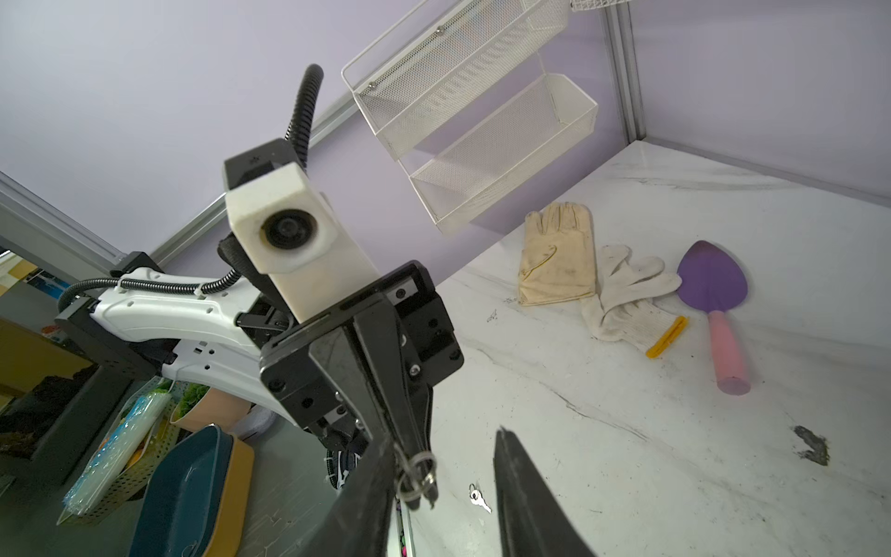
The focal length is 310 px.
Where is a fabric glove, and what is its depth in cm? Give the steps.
Pixel: (558, 271)
Opposite edges: (522, 254), (593, 252)
Size in the image = √((593 - 522)² + (254 - 252)²) = 71 px
True size ≈ 13.1 cm
Distance = focal length · true size / size in the image = 310 · 13.1 / 71 = 57.2 cm
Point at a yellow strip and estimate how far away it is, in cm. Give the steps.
Pixel: (679, 326)
Opposite edges: (649, 358), (686, 317)
Size in the image = √((686 - 649)² + (358 - 317)²) = 55 px
True size ≈ 6.9 cm
Distance = focal length · true size / size in the image = 310 · 6.9 / 55 = 38.9 cm
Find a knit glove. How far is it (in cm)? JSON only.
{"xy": [620, 314], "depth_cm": 45.3}
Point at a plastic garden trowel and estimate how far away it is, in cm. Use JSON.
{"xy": [713, 291], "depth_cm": 41.0}
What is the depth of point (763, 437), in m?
0.309
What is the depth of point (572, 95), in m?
0.548
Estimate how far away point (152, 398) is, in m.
0.976
